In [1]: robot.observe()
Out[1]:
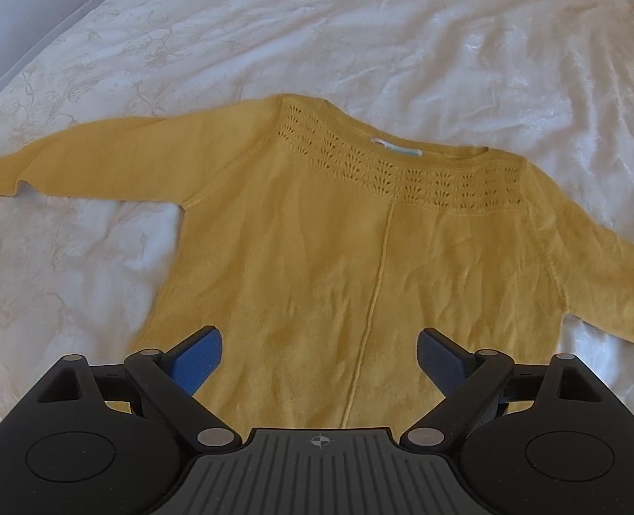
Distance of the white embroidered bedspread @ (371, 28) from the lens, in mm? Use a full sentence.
The white embroidered bedspread @ (371, 28) is at a depth of 484 millimeters.
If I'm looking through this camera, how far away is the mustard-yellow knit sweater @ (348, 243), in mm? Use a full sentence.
The mustard-yellow knit sweater @ (348, 243) appears at a camera distance of 337 millimeters.
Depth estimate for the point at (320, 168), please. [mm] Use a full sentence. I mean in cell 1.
The picture puts the point at (320, 168) at a depth of 373 millimeters.
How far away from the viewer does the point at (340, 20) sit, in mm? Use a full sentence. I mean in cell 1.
From where the picture was taken, the point at (340, 20) is about 488 millimeters away.
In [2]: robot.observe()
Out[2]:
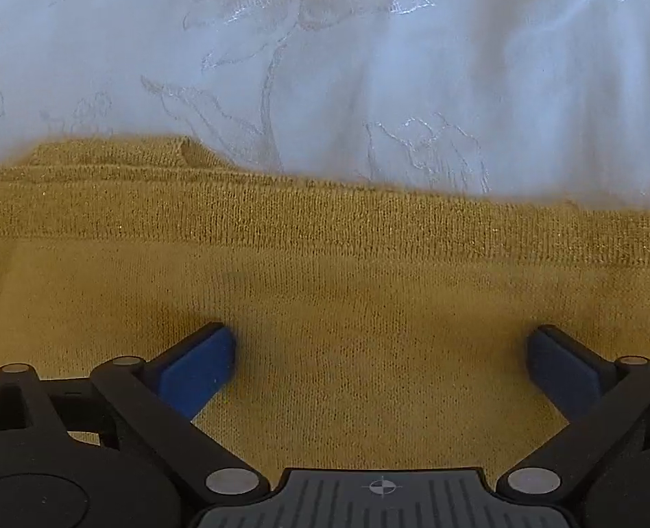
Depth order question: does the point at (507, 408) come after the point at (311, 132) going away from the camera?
nope
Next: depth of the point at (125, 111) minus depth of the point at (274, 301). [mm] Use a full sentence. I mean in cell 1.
Seen from the camera, the point at (125, 111) lies further off than the point at (274, 301) by about 94 millimeters.
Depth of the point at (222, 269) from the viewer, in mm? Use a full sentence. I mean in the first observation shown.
The point at (222, 269) sits 331 millimeters from the camera.
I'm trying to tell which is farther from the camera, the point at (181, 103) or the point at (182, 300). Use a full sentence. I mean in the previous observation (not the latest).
Between the point at (181, 103) and the point at (182, 300), the object deeper in the scene is the point at (181, 103).
